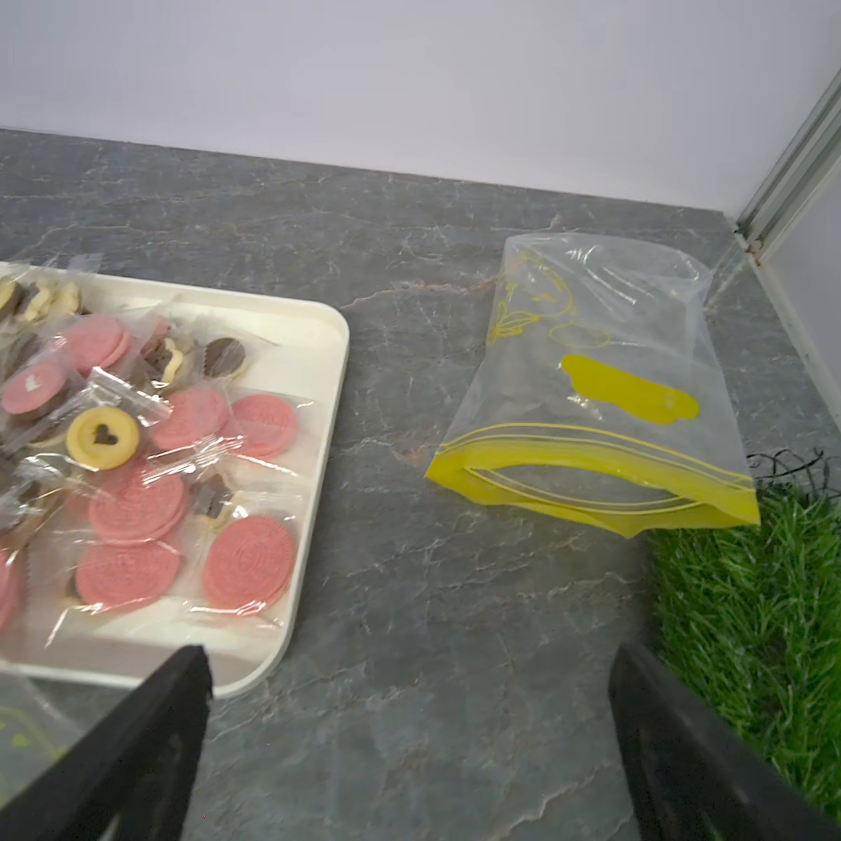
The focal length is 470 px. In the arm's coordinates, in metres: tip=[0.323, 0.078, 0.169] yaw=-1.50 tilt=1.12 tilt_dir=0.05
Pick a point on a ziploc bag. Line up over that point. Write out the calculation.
Ziploc bag: at (624, 392)
Going straight down, the gripper lands at: (388, 742)
Offset right in the image ≈ 0.123 m
Offset up in the image ≈ 0.148 m
Image right, in the arm's axes = (cos(yaw), sin(yaw)) = (cos(-1.50), sin(-1.50)) = (0.071, -0.997)
Image up, in the arm's axes = (-sin(yaw), cos(yaw)) = (0.997, 0.071)
Move = offset right × image right + offset up × image up = 0.123 × (0.071, -0.997) + 0.148 × (0.997, 0.071) = (0.156, -0.112) m
Goal = tip + move = (0.323, 0.078) + (0.156, -0.112) = (0.479, -0.034) m
Distance to move = √(0.156² + (-0.112)²) = 0.192 m
Lined up to begin with (within 0.02 m)? 0.192 ≥ 0.02, so no
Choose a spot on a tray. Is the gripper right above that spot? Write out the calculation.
Tray: at (307, 369)
Going straight down, the gripper lands at: (388, 742)
Offset right in the image ≈ -0.062 m
Offset up in the image ≈ 0.195 m
Image right, in the arm's axes = (cos(yaw), sin(yaw)) = (cos(-1.50), sin(-1.50)) = (0.071, -0.997)
Image up, in the arm's axes = (-sin(yaw), cos(yaw)) = (0.997, 0.071)
Move = offset right × image right + offset up × image up = -0.062 × (0.071, -0.997) + 0.195 × (0.997, 0.071) = (0.190, 0.076) m
Goal = tip + move = (0.323, 0.078) + (0.190, 0.076) = (0.513, 0.154) m
Distance to move = √(0.190² + 0.076²) = 0.205 m
Lined up (within 0.02 m)? 0.205 ≥ 0.02, so no
